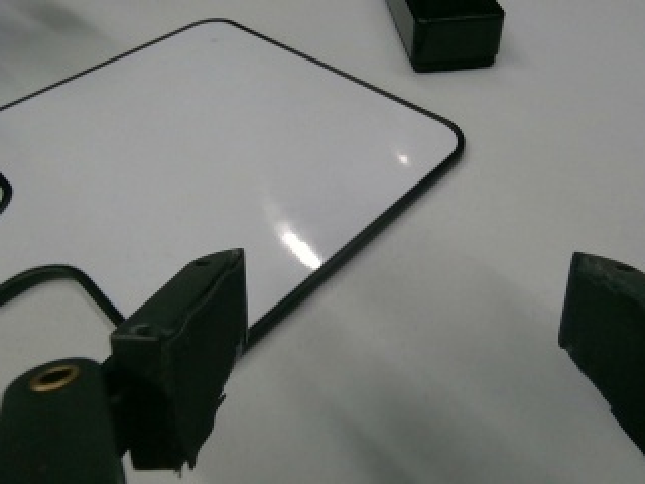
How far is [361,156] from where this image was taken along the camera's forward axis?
0.632 ft

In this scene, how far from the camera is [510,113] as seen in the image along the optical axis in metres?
0.21

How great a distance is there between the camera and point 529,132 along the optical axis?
0.20 m

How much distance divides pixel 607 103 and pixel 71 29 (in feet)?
1.10

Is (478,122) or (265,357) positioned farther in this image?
(478,122)

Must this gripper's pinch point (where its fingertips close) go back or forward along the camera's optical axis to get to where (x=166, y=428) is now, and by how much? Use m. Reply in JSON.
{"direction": "back", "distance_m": 0.050}

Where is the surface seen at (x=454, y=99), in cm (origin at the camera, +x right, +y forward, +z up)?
(6.8, 21.8, 7.3)

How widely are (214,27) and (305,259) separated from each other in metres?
0.20

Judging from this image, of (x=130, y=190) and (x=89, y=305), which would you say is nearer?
(x=89, y=305)

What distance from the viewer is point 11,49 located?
297 millimetres

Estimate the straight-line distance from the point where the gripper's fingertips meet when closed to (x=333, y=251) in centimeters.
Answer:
5.2

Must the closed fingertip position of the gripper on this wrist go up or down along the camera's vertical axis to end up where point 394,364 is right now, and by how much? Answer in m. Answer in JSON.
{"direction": "down", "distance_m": 0.031}

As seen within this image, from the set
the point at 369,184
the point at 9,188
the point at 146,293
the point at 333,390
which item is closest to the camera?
the point at 333,390

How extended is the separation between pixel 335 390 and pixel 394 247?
5.7 centimetres

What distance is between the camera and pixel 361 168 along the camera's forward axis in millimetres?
188

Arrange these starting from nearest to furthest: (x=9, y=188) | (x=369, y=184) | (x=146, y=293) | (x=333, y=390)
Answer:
(x=333, y=390), (x=146, y=293), (x=369, y=184), (x=9, y=188)

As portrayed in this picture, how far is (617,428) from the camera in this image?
11.5cm

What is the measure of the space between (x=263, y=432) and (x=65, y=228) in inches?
4.67

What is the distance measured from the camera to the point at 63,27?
31.2 centimetres

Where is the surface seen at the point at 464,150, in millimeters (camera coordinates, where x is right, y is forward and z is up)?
(64, 193, 41)

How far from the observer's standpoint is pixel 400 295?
14.9 cm

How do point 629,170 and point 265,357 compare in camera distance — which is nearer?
point 265,357

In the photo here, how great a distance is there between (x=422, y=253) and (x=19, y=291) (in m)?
0.15

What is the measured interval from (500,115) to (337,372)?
0.15 m

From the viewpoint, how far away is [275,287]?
0.505 ft

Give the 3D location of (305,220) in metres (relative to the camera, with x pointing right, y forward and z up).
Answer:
(-0.006, 0.172, 0.008)

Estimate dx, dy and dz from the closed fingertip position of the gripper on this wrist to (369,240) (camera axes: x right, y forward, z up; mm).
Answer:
(0, 53, 7)
